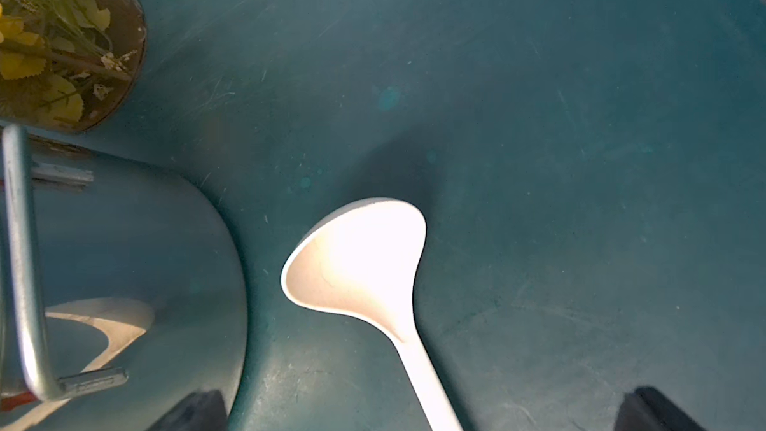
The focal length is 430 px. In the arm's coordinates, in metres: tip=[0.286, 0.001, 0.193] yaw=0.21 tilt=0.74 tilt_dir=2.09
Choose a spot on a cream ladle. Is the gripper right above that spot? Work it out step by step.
Cream ladle: pixel (364, 266)
Spot straight below the gripper: (491, 341)
Gap right in the image ≈ -0.074 m
Gap up in the image ≈ 0.042 m
Image right, in the arm's axes = (cos(yaw), sin(yaw)) = (cos(0.21), sin(0.21)) = (0.978, 0.208)
Image up, in the arm's axes = (-sin(yaw), cos(yaw)) = (-0.208, 0.978)
Move = gap right × image right + gap up × image up = -0.074 × (0.978, 0.208) + 0.042 × (-0.208, 0.978) = (-0.081, 0.026) m
Goal = tip + move = (0.286, 0.001) + (-0.081, 0.026) = (0.205, 0.027) m
Distance to move = √((-0.081)² + 0.026²) = 0.085 m
Lined up (within 0.02 m)? 0.085 ≥ 0.02, so no
